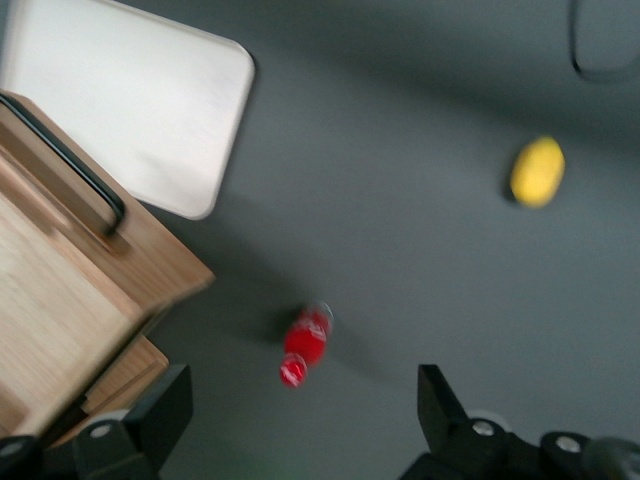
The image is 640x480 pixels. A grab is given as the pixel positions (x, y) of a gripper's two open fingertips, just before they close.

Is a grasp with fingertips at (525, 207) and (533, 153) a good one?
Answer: No

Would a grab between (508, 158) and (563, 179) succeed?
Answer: Yes

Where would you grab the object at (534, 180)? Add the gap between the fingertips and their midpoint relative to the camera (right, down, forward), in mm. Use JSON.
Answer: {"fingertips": [[504, 161], [564, 181]], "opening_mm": 85, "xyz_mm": [289, -95, 527]}

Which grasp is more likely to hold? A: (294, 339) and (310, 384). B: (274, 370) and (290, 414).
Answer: A

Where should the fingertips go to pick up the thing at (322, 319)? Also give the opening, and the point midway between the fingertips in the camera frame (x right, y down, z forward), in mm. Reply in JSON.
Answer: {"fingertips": [[268, 369], [324, 371]], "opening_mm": 68, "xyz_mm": [-34, 156, 461]}

